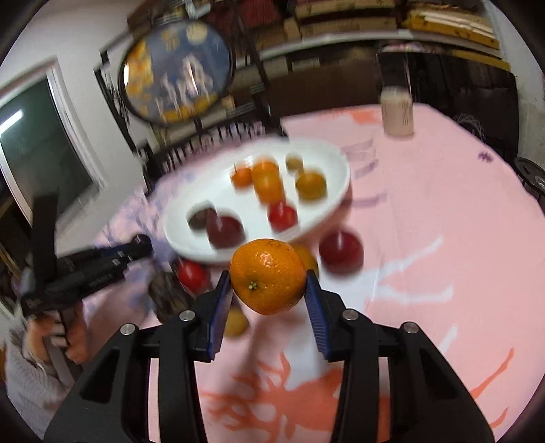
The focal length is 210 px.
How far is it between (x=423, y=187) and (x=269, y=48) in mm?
1116

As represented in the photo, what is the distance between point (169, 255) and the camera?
0.846 feet

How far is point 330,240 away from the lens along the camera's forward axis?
157 mm

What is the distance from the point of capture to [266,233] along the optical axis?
22.4 centimetres

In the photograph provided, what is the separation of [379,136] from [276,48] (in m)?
0.932

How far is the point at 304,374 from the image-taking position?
0.112 m

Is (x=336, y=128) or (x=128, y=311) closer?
(x=128, y=311)

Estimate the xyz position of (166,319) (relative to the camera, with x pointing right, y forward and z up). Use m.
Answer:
(-0.088, 0.148, -0.082)

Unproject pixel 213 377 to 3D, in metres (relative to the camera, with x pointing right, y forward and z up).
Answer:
(-0.044, 0.124, -0.119)

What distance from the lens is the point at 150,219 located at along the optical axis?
36.9cm

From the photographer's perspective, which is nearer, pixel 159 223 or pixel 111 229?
pixel 159 223

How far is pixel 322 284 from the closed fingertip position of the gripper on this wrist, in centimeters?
5.7

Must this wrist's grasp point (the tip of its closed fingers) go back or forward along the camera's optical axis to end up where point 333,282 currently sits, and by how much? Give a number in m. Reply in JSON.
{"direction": "forward", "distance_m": 0.032}

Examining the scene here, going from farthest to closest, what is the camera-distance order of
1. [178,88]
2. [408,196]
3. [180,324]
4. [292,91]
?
1. [292,91]
2. [178,88]
3. [408,196]
4. [180,324]

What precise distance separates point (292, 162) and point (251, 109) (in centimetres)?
26.4

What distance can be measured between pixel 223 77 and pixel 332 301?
516mm

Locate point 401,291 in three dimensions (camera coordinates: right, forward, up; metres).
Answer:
(0.100, 0.130, -0.052)

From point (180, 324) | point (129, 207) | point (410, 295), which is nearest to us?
point (180, 324)

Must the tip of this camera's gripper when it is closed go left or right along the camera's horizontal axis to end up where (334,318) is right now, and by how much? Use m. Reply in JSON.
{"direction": "right", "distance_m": 0.025}

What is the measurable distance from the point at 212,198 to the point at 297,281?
0.252m

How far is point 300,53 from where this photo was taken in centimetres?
87.9

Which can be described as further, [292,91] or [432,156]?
[292,91]

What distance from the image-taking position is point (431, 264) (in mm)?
133

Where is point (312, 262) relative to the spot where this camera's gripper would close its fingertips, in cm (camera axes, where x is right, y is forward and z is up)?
(3.1, 2.4, 0.6)

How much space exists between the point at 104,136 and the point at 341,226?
4.878 ft

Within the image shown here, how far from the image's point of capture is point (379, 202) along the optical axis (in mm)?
209

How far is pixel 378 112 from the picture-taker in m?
0.436
